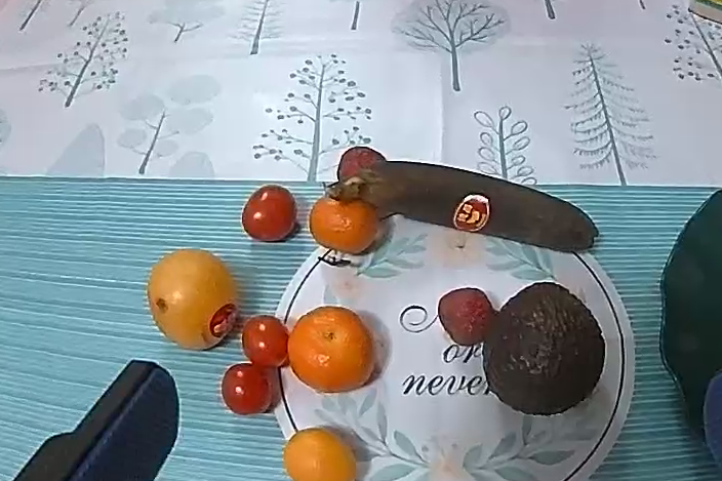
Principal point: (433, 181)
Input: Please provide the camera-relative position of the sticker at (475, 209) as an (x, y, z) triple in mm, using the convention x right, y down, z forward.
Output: [24, 12, 365]
